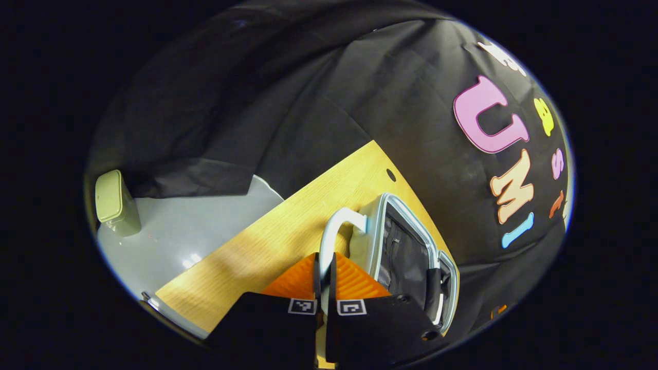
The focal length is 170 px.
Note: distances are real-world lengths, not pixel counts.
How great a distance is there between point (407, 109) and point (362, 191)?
1.456ft

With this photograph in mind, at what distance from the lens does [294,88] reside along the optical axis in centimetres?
50.6

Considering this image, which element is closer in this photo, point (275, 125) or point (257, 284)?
point (257, 284)

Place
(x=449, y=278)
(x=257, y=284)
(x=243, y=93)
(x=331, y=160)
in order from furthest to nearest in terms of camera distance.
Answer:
(x=331, y=160), (x=243, y=93), (x=449, y=278), (x=257, y=284)

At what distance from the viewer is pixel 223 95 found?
37.0 cm

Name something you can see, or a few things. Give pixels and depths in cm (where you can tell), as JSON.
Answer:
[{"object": "table", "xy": [288, 231], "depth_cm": 16.9}, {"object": "pale green bin", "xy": [115, 203]}, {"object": "grey floor", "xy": [195, 241], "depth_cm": 57.2}, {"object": "suitcase", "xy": [401, 251], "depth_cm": 23.7}]

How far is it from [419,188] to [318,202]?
57.6 cm

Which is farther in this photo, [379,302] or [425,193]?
[425,193]

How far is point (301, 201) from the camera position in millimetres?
209

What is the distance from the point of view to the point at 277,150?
78.7 centimetres

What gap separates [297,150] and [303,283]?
0.745 meters

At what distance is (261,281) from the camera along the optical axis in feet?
0.385

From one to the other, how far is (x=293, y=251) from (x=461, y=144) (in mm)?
674

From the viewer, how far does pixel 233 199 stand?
818 millimetres

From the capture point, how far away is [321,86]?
534 mm

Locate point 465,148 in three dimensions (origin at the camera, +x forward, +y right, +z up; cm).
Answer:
(45.0, 52.8, 17.4)

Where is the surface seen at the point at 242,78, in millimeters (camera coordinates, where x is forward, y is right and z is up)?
(354, -273, 395)

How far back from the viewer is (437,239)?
58.2cm
